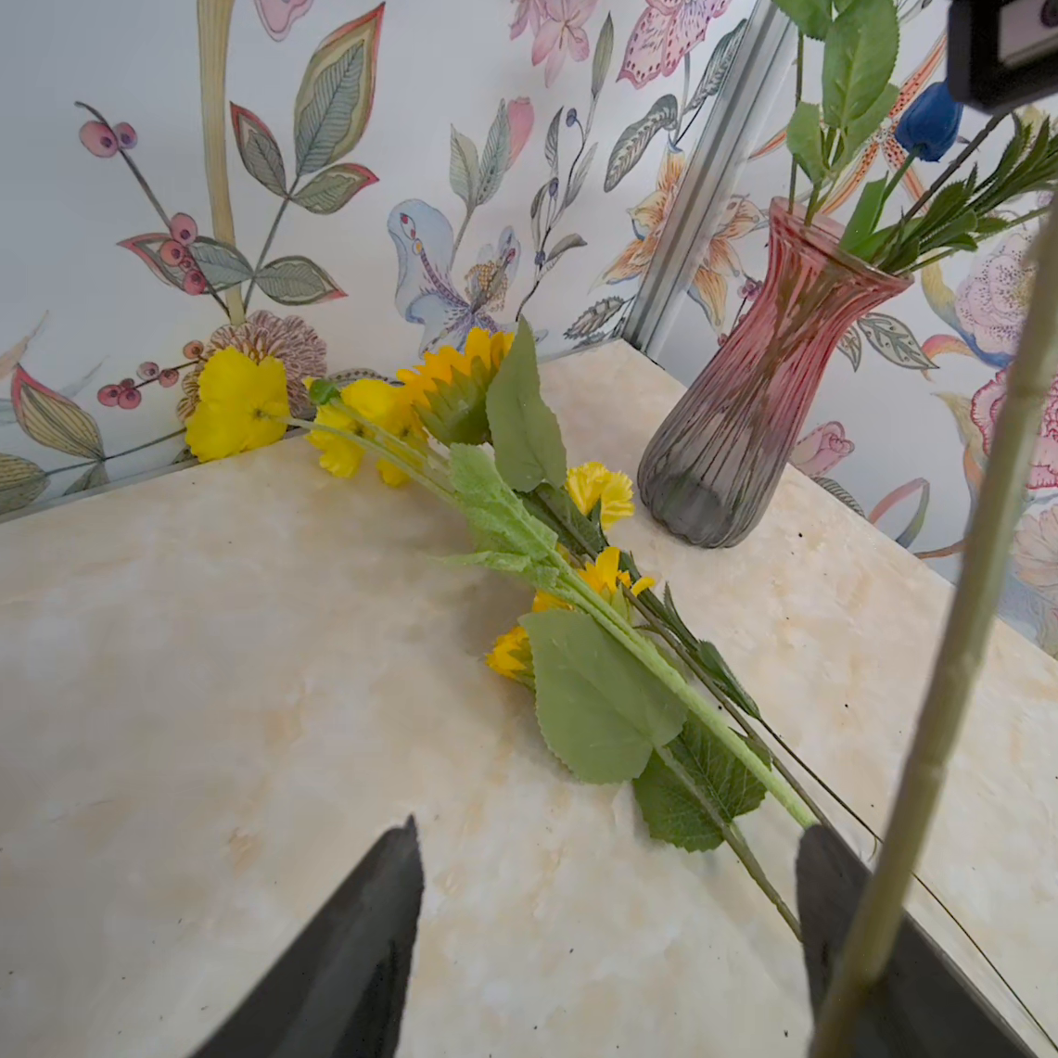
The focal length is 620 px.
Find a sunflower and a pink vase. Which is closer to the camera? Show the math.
Sunflower: pixel (450, 383), depth ≈ 34.8 cm
Pink vase: pixel (722, 445), depth ≈ 43.7 cm
Comparison: 34.8 < 43.7
Answer: sunflower
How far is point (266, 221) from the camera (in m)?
0.324
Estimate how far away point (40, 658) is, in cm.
25.0
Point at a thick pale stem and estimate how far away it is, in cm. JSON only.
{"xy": [963, 657], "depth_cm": 6.6}
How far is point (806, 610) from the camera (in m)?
0.472
